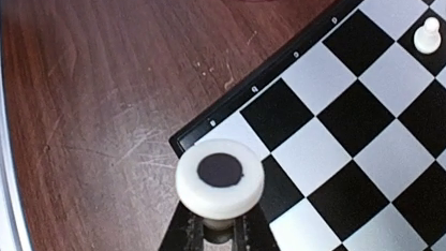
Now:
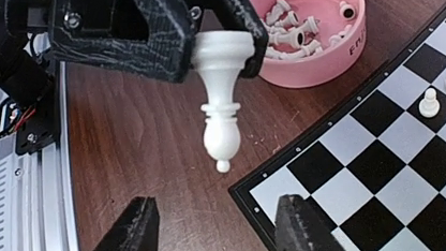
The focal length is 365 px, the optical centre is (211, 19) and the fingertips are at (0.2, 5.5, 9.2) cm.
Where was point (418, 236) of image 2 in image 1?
[406, 216]
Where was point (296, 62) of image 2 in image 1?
out of view
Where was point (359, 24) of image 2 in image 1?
out of view
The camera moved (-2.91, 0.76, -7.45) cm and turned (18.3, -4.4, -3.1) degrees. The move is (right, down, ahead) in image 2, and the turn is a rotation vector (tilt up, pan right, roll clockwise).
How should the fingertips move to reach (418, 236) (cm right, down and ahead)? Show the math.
Match in image 1: (406, 216)
Lens distortion: large, but it mostly cancels out here
Without the rotation = (406, 216) rotated by (-18.3, 4.4, 3.1) degrees = (491, 441)
Disparity in y = 441 − 236 = 205 px
Pixels from centre = 441 − 19 = 422 px
Depth = (focal length × move down − pixels from centre × move ahead) / disparity = (365 × 0.76 − 422 × (-7.45)) / 205 = (277.4 − (-3143.9)) / 205 = 3421.3 / 205 = 16.7 cm
Right of the camera ≈ 12.4 cm
Down from the camera ≈ 13.0 cm
Offset = (right, down, depth) − fingertips = (12.4, 13.0, 16.7) − (0.2, 5.5, 9.2) = (12.2, 7.5, 7.5) cm
Would the fingertips close on that exact spot? no
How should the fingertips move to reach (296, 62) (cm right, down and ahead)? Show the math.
Match in image 1: out of view, so can't triangulate
Depth ≈ 29.4 cm
Right of the camera ≈ 7.0 cm
Down from the camera ≈ 3.5 cm
Offset = (right, down, depth) − fingertips = (7.0, 3.5, 29.4) − (0.2, 5.5, 9.2) = (6.8, -2.0, 20.2) cm
Would the fingertips close on that exact spot? no
